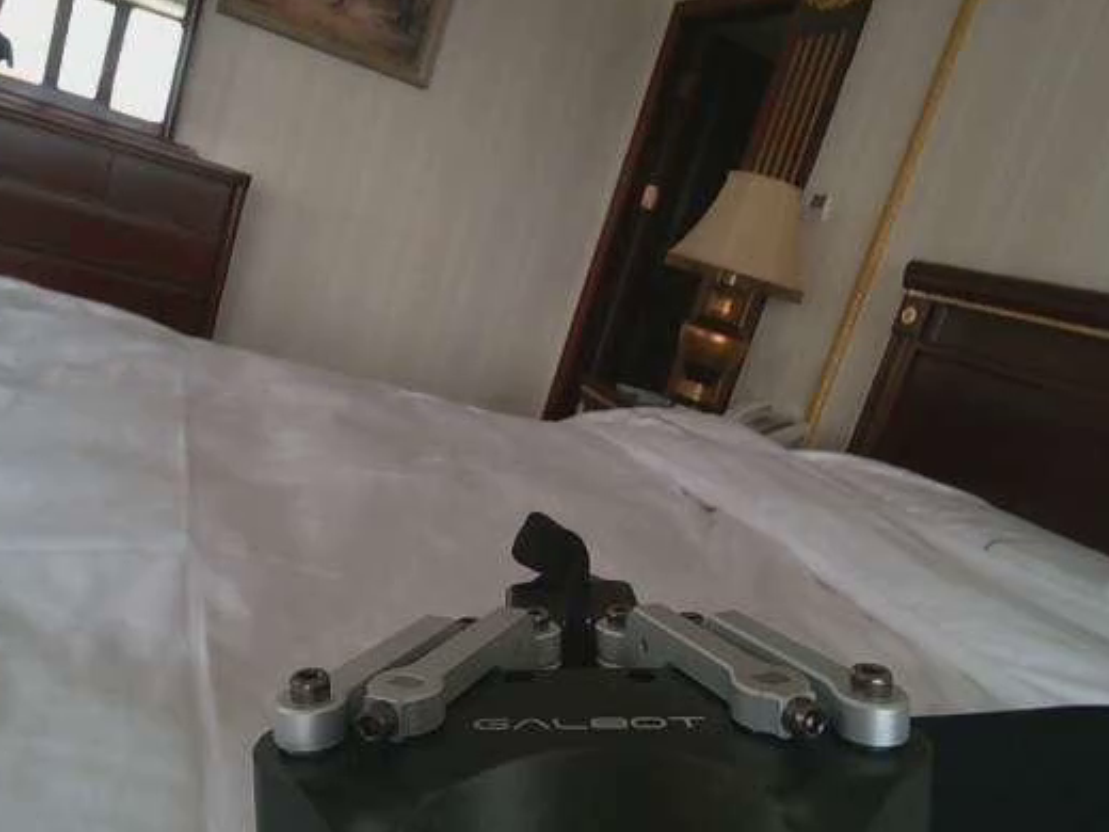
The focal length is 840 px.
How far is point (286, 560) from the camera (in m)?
0.675
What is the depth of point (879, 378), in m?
2.243
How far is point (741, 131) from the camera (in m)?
3.629
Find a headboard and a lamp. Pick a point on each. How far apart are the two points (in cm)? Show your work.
Headboard: pixel (1041, 397), depth: about 189.1 cm
Lamp: pixel (743, 244), depth: about 244.1 cm
Offset in the image plane: about 69.6 cm
Depth offset = 244.1 - 189.1 = 55.0 cm
Straight-line distance = sqrt(offset in the image plane^2 + depth offset^2) = sqrt(69.6^2 + 55.0^2) = 88.7 cm
